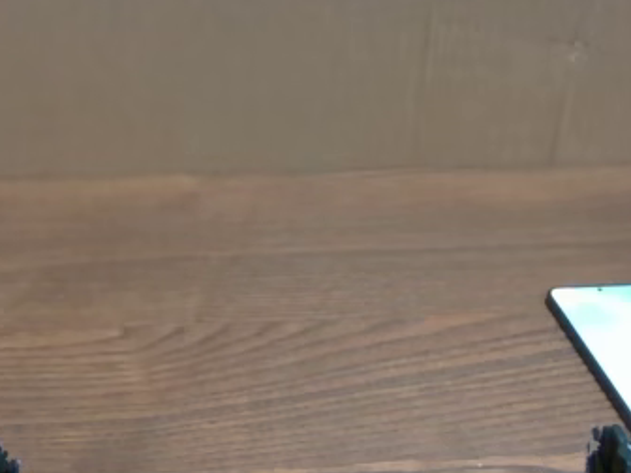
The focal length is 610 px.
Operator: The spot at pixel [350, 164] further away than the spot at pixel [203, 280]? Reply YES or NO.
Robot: YES
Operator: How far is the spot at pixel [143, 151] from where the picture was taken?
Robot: About 61 cm.
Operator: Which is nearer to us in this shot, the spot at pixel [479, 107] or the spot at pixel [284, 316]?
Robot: Pretty sure it's the spot at pixel [284, 316].
